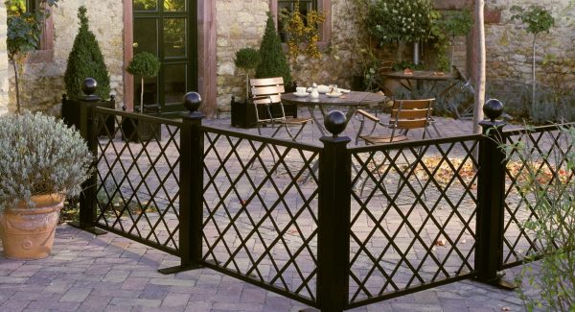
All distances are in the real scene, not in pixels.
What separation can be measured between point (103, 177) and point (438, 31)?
24.5 feet

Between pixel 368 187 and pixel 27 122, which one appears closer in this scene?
pixel 27 122

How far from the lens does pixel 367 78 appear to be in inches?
564

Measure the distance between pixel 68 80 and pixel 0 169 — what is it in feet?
18.0

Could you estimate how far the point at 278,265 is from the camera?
581 cm

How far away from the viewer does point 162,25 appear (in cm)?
1241

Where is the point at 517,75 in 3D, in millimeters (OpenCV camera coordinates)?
(3296, -1151, 14297)

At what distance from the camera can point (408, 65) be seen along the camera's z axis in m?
14.7

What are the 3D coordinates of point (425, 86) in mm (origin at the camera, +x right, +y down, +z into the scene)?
(1922, -958, 13875)

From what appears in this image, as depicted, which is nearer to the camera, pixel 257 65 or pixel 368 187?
pixel 368 187

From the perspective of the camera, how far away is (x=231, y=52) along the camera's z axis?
42.4 feet

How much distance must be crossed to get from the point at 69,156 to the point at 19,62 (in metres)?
4.85

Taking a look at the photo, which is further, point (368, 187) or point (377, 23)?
point (377, 23)

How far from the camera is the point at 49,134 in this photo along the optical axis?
227 inches

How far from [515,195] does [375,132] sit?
3635 mm

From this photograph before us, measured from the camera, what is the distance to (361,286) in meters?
4.81

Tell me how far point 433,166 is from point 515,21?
519cm

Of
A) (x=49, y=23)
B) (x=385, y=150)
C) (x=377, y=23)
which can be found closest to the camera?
(x=385, y=150)

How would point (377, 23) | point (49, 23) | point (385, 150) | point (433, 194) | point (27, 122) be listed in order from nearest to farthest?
1. point (385, 150)
2. point (27, 122)
3. point (433, 194)
4. point (49, 23)
5. point (377, 23)

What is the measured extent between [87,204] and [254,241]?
44.3 inches

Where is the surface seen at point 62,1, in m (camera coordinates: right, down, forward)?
(-2.46, -1.69, 10.94)

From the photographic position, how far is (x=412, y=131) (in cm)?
1194

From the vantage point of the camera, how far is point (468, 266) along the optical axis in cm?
537
